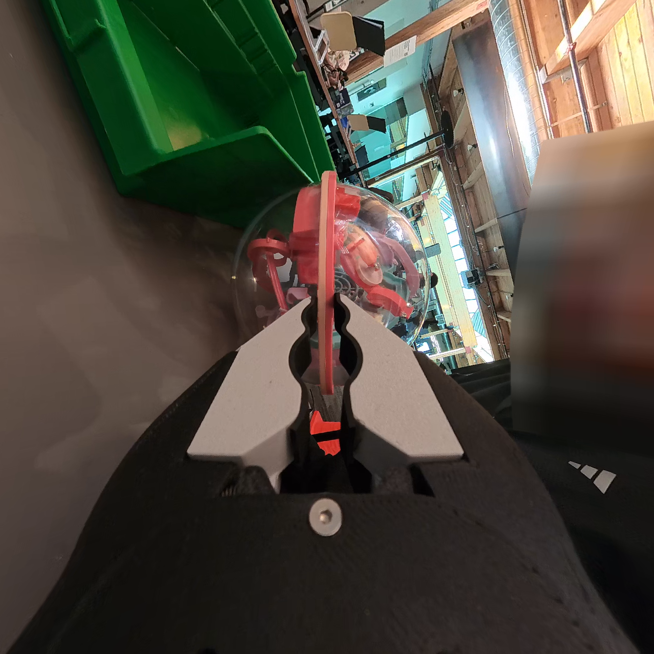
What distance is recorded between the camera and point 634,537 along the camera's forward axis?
0.654 feet

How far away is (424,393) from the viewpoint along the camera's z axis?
7.9 centimetres

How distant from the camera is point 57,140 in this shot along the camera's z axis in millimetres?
143

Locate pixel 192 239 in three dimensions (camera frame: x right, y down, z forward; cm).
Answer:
(-10.8, -7.0, 22.1)

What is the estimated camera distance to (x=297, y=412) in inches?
2.87

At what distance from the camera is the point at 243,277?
0.563 feet

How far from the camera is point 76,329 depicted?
0.127m

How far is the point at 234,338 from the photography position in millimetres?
236

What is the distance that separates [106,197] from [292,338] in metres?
0.152

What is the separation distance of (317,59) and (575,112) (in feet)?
10.492

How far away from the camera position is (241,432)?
6.8cm

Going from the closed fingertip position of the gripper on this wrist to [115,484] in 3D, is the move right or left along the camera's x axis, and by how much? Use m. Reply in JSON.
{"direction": "left", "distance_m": 0.045}

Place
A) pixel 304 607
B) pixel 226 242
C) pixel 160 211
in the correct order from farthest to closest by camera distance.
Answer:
pixel 226 242 → pixel 160 211 → pixel 304 607

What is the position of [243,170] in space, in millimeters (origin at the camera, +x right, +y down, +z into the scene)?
(-51, -94, 165)

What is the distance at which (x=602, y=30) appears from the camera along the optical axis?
2.701 meters

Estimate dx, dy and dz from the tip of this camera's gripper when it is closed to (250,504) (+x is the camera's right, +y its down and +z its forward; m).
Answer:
(-0.014, 0.048, -0.101)

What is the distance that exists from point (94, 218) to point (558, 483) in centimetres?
39.8

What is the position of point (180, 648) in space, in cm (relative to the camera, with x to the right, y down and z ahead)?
(-1.9, 4.3, 3.6)

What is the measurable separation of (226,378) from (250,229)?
121mm

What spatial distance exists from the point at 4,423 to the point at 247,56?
404 mm

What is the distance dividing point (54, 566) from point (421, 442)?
5.51 inches

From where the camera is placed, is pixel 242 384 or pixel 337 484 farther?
pixel 337 484

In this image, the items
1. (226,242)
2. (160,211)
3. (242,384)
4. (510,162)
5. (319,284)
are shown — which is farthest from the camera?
(510,162)

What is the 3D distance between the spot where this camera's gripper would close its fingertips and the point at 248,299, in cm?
5.3

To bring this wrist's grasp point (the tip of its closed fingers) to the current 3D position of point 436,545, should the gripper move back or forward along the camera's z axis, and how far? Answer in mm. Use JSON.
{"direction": "back", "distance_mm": 106}

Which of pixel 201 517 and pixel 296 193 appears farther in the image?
pixel 296 193

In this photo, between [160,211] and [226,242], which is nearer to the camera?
[160,211]
